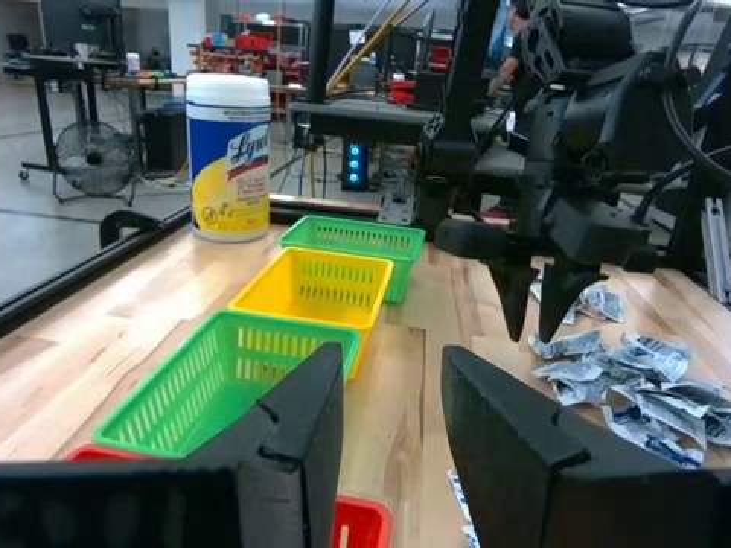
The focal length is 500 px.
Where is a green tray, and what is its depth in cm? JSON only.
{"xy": [241, 352], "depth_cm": 38.1}
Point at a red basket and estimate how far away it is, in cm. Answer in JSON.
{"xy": [363, 518], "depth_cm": 21.5}
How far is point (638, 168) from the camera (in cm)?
30.6
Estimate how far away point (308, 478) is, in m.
0.064
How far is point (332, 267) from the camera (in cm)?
50.3
